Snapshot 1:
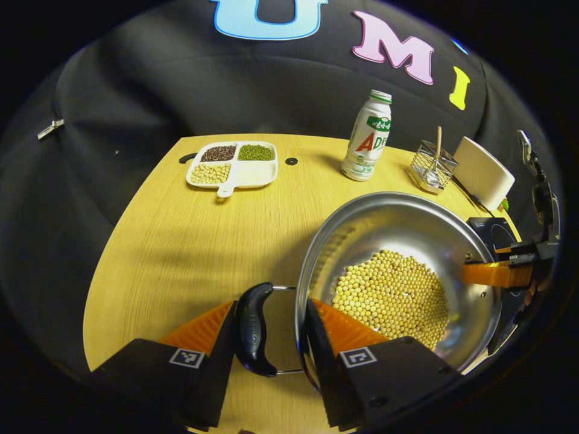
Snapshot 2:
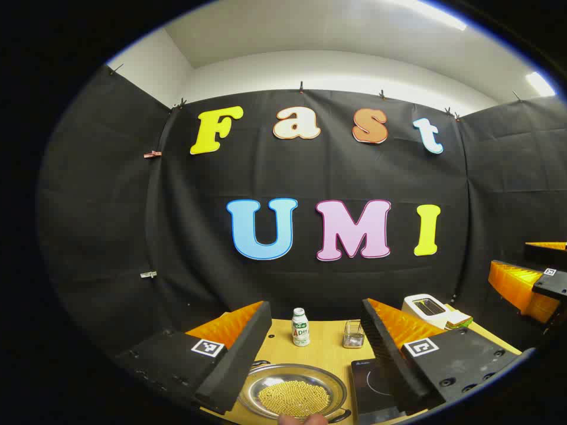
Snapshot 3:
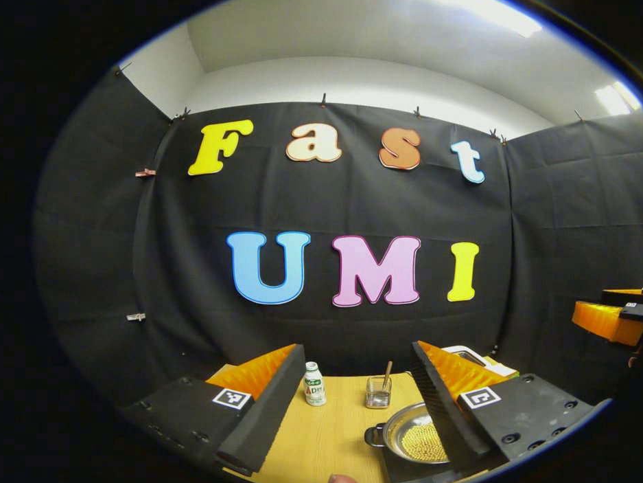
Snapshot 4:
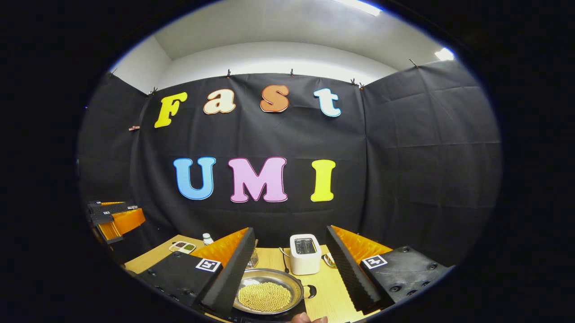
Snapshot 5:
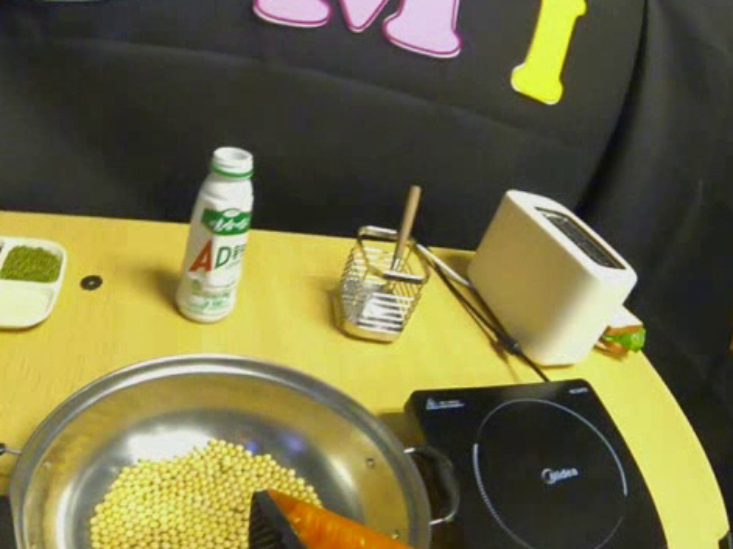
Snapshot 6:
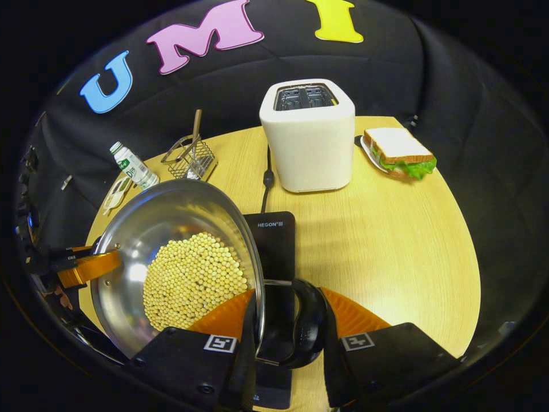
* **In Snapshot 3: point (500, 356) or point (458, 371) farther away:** point (500, 356)
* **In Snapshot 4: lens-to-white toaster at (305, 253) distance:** 469 millimeters
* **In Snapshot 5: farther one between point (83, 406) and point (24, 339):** point (24, 339)
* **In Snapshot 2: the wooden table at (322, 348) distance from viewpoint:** 511 millimeters
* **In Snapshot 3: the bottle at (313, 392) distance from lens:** 503 millimeters
